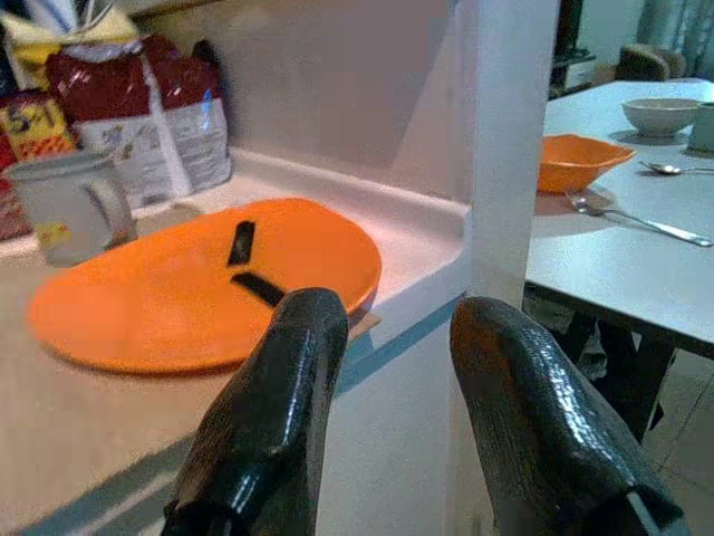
Query: What's the extra depth of the point at <326, 227> beyond the point at <502, 336>? (in inches) Answer in a sentence.
Result: The additional distance from the camera to the point at <326, 227>, beyond the point at <502, 336>, is 12.7 in.
Query: What's the depth of the point at <126, 134> in this frame? (in inches) Answer in a sentence.
Result: From the viewpoint of this photo, the point at <126, 134> is 19.1 in away.
Query: Is it the point at <527, 163> or the point at <433, 92> that's farther from the camera? Answer in a sentence.
Result: Between the point at <527, 163> and the point at <433, 92>, the object deeper in the scene is the point at <527, 163>.
Query: From the camera's point of view, which is nearer: the point at <266, 249> or the point at <28, 427>? Answer in a sentence.
Result: Comparing the point at <266, 249> with the point at <28, 427>, the nearer to the camera is the point at <28, 427>.
